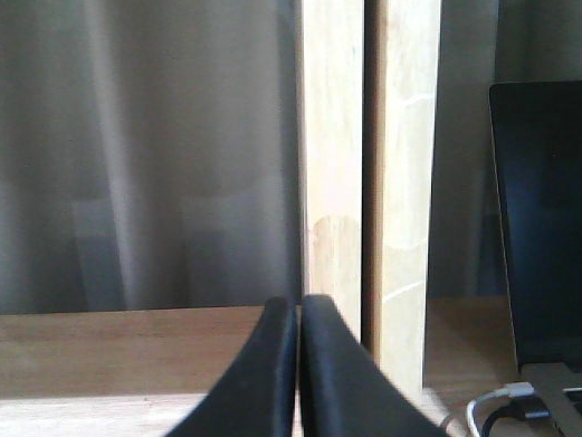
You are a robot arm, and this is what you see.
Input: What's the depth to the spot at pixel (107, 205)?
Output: ~0.562 m
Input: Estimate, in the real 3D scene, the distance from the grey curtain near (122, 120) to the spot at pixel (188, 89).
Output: ~0.069 m
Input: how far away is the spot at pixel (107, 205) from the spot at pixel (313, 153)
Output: ~0.407 m
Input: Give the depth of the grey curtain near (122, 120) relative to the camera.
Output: ~0.535 m
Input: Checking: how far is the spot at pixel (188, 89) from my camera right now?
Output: ~0.534 m
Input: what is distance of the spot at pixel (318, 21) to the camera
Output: ~0.200 m
